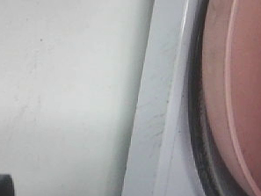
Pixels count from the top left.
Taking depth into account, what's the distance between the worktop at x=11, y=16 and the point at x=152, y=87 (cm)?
about 7.7 centimetres
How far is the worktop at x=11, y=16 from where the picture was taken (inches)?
about 8.6 inches
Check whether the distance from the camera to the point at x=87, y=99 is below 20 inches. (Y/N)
Y
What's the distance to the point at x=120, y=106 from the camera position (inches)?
about 10.0 inches
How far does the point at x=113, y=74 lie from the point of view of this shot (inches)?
about 9.9 inches
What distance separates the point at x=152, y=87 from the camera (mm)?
about 223 millimetres
